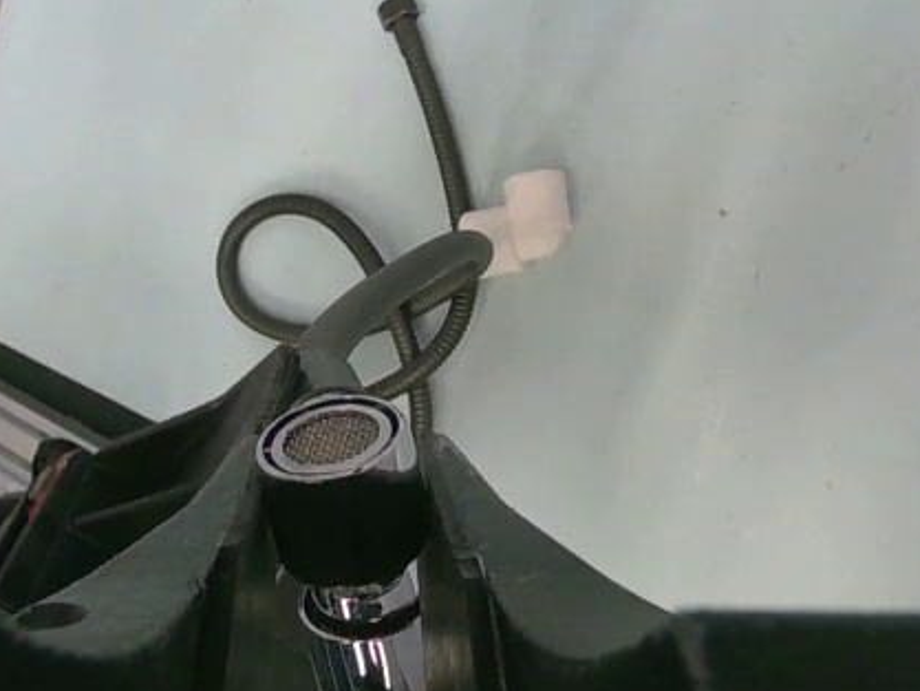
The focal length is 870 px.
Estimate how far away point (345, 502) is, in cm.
12.2
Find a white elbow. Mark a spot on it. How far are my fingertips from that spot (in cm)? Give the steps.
Where the fingertips would meet: at (349, 452), depth: about 14.9 cm
White elbow: at (528, 224), depth: about 45.8 cm
Ahead = object depth - fingertip depth = 45.8 - 14.9 = 30.9 cm
Right of the fingertips: about 9.2 cm
Down from the fingertips: about -8.6 cm
Total distance = sqrt(ahead^2 + right^2 + down^2) = sqrt(30.9^2 + 9.2^2 + (-8.6)^2) = 33.4 cm
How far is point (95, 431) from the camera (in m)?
0.664
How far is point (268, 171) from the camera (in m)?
0.575
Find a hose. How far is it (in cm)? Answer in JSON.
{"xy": [409, 343], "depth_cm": 51.0}
